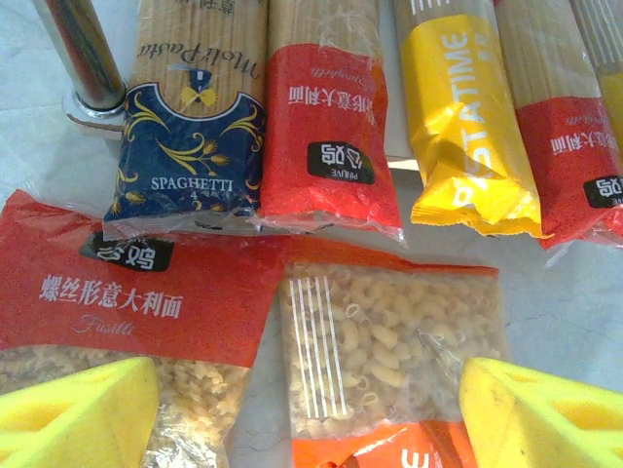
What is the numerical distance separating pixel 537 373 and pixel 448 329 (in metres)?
0.178

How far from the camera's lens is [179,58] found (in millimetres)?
205

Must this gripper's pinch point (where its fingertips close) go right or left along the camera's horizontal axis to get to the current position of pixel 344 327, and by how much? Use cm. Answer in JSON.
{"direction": "right", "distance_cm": 2.3}

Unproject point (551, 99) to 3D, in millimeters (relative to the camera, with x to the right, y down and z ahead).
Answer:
(175, -96, 269)

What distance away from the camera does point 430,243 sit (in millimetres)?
323

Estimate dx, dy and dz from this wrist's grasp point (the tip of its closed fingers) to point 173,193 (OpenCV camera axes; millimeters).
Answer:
(-66, -56, 96)

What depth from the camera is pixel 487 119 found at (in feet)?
0.744

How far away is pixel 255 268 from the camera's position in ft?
0.784

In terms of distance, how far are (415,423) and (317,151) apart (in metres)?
0.164

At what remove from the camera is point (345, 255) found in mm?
275

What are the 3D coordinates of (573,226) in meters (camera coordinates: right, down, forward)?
(0.173, -0.006, 0.245)

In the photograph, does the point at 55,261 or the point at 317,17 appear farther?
the point at 317,17

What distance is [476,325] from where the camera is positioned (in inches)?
10.26

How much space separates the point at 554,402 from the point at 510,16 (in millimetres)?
324

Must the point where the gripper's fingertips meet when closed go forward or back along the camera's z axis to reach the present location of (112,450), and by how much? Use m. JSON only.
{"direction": "back", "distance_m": 0.020}

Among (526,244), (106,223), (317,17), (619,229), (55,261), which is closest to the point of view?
(106,223)

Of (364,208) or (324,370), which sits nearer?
(364,208)

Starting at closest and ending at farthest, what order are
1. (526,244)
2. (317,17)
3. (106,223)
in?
(106,223)
(317,17)
(526,244)

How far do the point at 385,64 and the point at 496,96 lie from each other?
81 mm

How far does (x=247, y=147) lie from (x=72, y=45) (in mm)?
90

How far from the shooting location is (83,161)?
0.269 metres

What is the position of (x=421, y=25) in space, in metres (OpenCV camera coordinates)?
(0.079, -0.142, 0.258)

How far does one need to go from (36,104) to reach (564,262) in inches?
18.09

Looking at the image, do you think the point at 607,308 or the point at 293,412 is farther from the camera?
the point at 607,308

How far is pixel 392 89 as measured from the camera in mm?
270

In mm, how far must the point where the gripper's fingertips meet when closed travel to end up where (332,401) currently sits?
144

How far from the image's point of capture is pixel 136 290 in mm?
211
